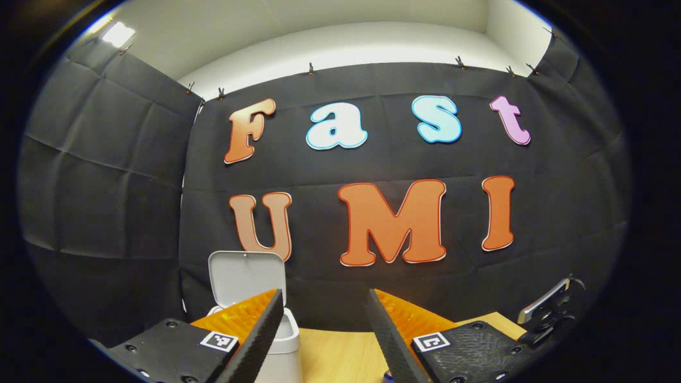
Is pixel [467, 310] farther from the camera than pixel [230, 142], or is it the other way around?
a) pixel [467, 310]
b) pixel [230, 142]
b)
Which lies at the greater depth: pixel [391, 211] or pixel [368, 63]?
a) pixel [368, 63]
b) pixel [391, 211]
a)
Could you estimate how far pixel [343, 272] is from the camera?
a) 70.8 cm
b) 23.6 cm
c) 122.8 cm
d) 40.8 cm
a)
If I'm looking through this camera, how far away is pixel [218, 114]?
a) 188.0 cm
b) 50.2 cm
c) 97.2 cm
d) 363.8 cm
c)
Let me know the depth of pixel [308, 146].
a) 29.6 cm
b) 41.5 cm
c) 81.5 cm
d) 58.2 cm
c)
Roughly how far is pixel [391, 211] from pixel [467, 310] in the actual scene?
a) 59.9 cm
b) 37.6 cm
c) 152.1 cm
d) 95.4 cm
a)
